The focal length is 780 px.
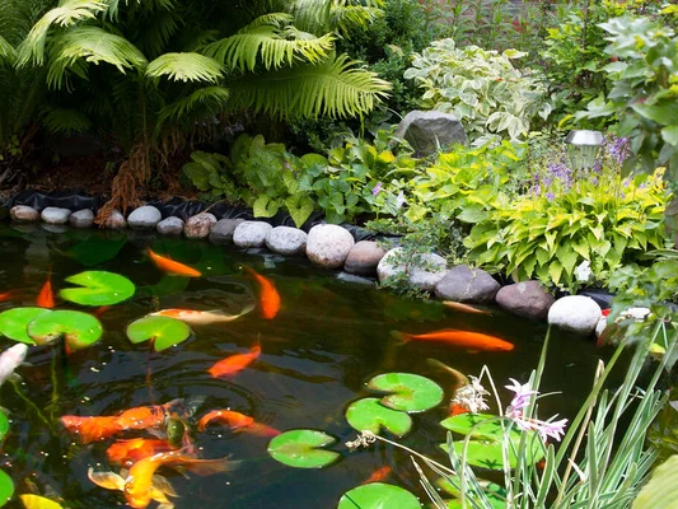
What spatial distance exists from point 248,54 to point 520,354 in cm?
251

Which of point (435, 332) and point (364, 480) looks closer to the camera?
point (364, 480)

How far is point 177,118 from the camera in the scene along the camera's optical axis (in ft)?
16.7

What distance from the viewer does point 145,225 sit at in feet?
17.2

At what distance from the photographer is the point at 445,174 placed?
15.1 ft

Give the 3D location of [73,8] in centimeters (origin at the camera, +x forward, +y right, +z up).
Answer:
(442, -152, 141)

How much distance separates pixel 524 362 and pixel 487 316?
1.83 ft

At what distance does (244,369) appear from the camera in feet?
10.5

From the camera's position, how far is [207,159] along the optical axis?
5.40 metres

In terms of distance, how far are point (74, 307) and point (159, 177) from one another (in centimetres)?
193

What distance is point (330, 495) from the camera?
239 centimetres

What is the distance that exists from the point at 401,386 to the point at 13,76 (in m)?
3.63

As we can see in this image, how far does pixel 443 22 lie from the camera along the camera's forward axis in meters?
7.32

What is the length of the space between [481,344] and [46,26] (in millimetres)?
2947

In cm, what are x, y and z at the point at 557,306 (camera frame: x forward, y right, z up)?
(381, 107, -25)

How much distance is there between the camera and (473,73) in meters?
6.16

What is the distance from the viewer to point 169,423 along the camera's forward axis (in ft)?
9.01

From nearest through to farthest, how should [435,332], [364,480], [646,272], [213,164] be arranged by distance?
[646,272]
[364,480]
[435,332]
[213,164]

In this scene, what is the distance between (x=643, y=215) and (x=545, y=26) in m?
3.49

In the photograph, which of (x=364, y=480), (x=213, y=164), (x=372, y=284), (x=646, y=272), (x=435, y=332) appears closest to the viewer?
(x=646, y=272)

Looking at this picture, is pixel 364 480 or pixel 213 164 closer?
pixel 364 480

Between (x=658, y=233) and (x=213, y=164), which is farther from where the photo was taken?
(x=213, y=164)

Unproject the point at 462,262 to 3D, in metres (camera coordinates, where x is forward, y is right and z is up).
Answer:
(4.27, 0.68, -0.05)
